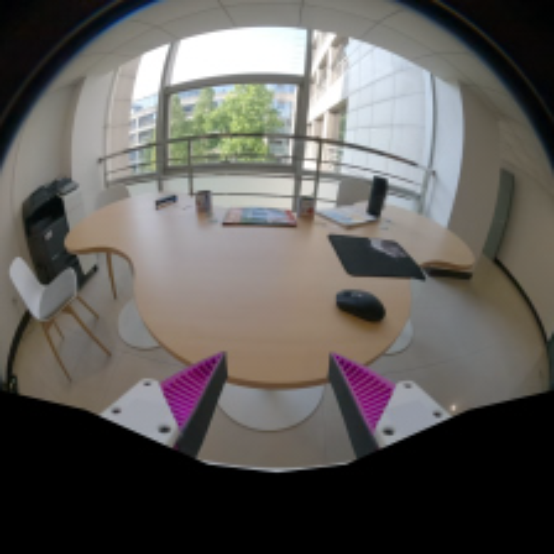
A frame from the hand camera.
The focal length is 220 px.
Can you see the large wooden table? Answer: Yep.
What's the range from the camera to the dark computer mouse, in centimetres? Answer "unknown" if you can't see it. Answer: Maybe 41 centimeters.
